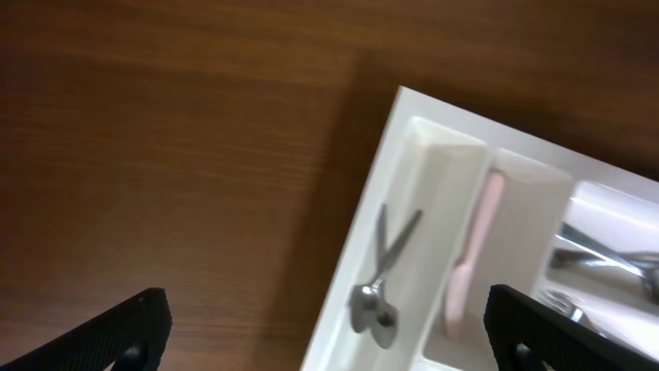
Prompt: Estimate the real-world distance between the spot at (x=345, y=98) and the spot at (x=438, y=275). Use centimetres.
Response: It's about 19.0 cm.

Prompt: Estimate the real-world distance between the spot at (x=488, y=257) and the spot at (x=526, y=326). Use centimetres.
Response: It's about 29.4 cm.

Prompt: Estimate the real-world distance between the spot at (x=484, y=238) and the spot at (x=315, y=228). Use centimetres.
Response: It's about 17.4 cm.

Prompt: Is the spot at (x=610, y=183) set back farther from the camera than the spot at (x=526, y=326)?
Response: Yes.

